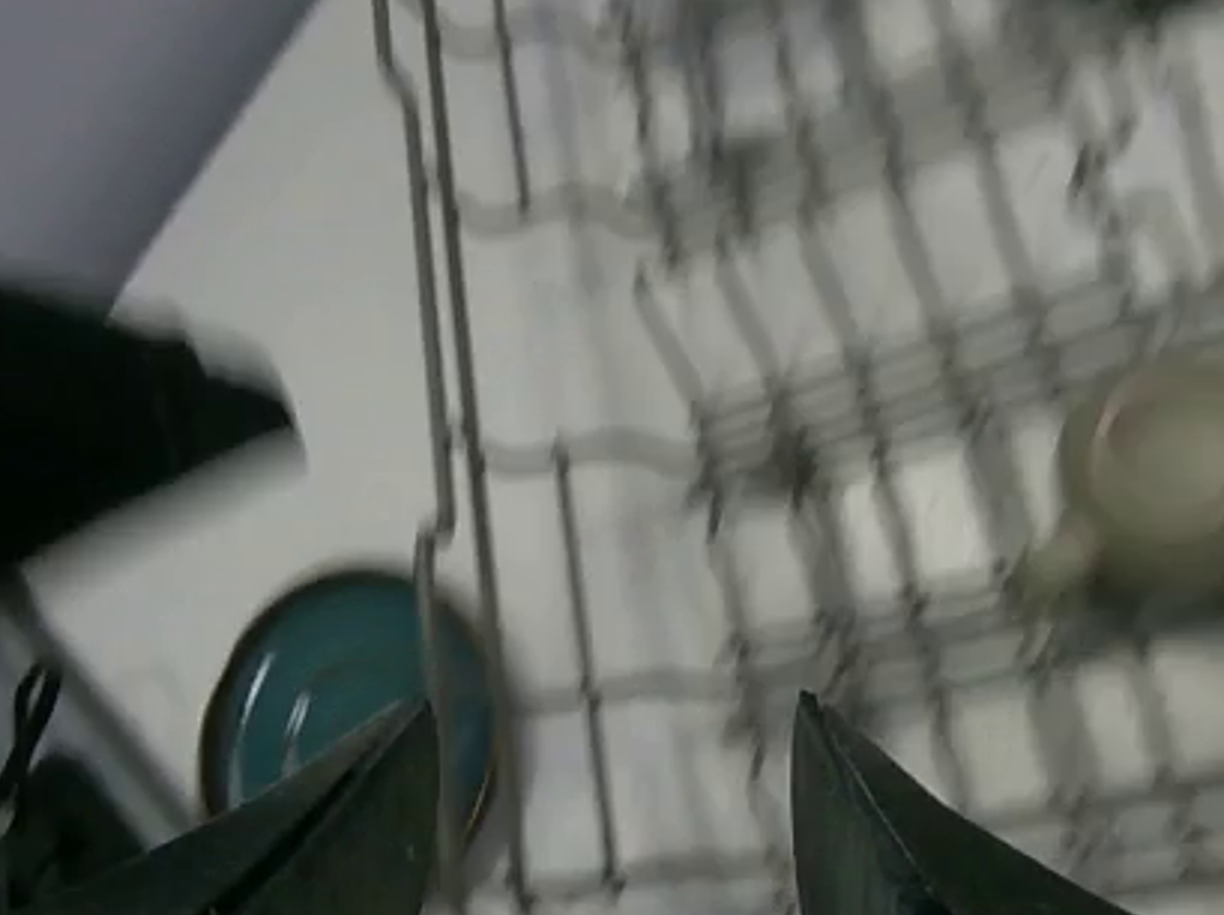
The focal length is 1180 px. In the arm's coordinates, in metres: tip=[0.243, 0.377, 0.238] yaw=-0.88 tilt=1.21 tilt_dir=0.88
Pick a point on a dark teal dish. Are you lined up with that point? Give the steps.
Dark teal dish: pixel (333, 653)
Where the gripper would land if lowered straight down: (987, 850)
Error right in the image ≈ -0.244 m
Error up in the image ≈ 0.081 m
Image right, in the arm's axes = (cos(yaw), sin(yaw)) = (cos(-0.88), sin(-0.88)) = (0.637, -0.771)
Image up, in the arm's axes = (-sin(yaw), cos(yaw)) = (0.771, 0.637)
Move = error right × image right + error up × image up = -0.244 × (0.637, -0.771) + 0.081 × (0.771, 0.637) = (-0.093, 0.240) m
Goal = tip + move = (0.243, 0.377) + (-0.093, 0.240) = (0.150, 0.617) m
Length of the move = √((-0.093)² + 0.240²) = 0.257 m
Lined up (within 0.02 m)? 0.257 ≥ 0.02, so no
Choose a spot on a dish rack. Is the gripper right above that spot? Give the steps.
Dish rack: pixel (1144, 186)
Where the gripper would land if lowered straight down: (987, 850)
Error right in the image ≈ 0.065 m
Error up in the image ≈ 0.204 m
Image right, in the arm's axes = (cos(yaw), sin(yaw)) = (cos(-0.88), sin(-0.88)) = (0.637, -0.771)
Image up, in the arm's axes = (-sin(yaw), cos(yaw)) = (0.771, 0.637)
Move = error right × image right + error up × image up = 0.065 × (0.637, -0.771) + 0.204 × (0.771, 0.637) = (0.199, 0.080) m
Goal = tip + move = (0.243, 0.377) + (0.199, 0.080) = (0.442, 0.457) m
Length of the move = √(0.199² + 0.080²) = 0.214 m
Lined up (within 0.02 m)? 0.214 ≥ 0.02, so no
